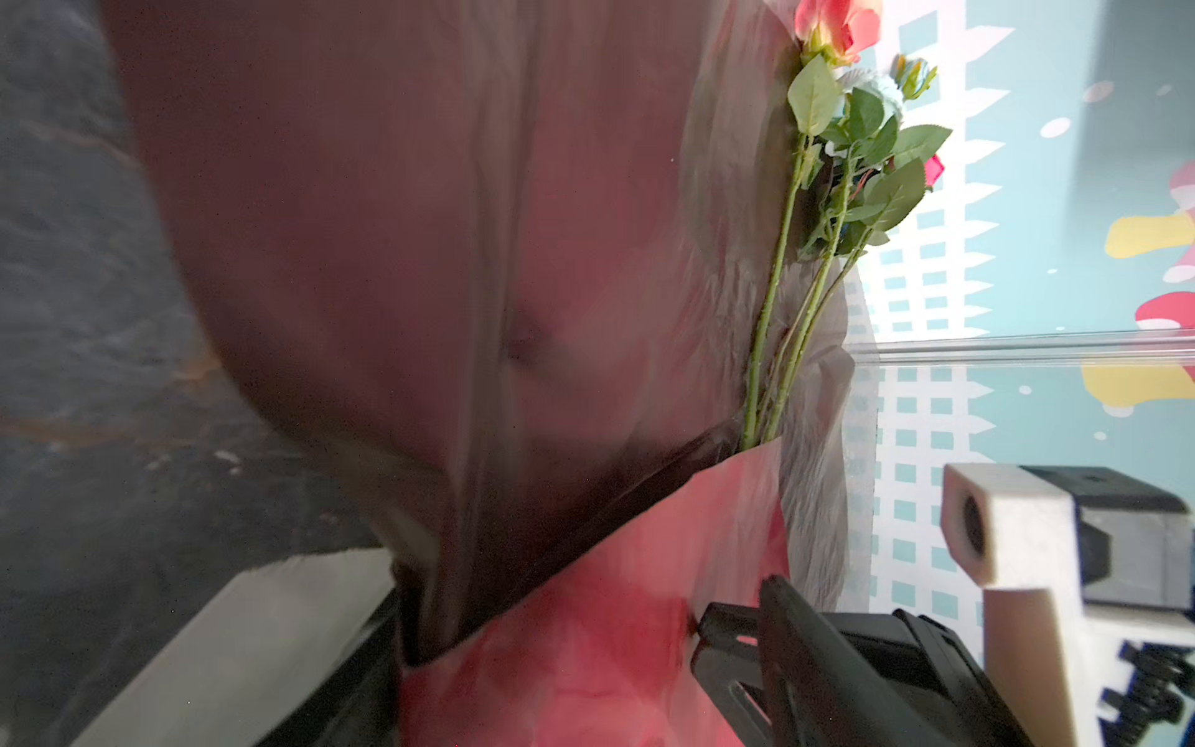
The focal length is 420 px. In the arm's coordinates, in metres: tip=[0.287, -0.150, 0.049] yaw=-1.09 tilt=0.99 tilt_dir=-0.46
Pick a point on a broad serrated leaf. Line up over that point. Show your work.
Broad serrated leaf: at (815, 91)
Where the gripper would land: (494, 557)
Error right in the picture ≈ 0.290 m
Error up in the picture ≈ 0.267 m
Picture right, in the arm's axes = (cos(yaw), sin(yaw)) = (cos(-1.09), sin(-1.09)) = (0.462, -0.887)
Picture up, in the arm's axes = (-sin(yaw), cos(yaw)) = (0.887, 0.462)
Move = error right * picture right + error up * picture up = 0.290 * (0.462, -0.887) + 0.267 * (0.887, 0.462) = (0.371, -0.134) m
New position = tip + move = (0.287, -0.150) + (0.371, -0.134) = (0.658, -0.284) m
Length of the move = sqrt(0.371^2 + (-0.134)^2) = 0.394 m
Lined up before the move (within 0.02 m)? 0.394 >= 0.02, so no
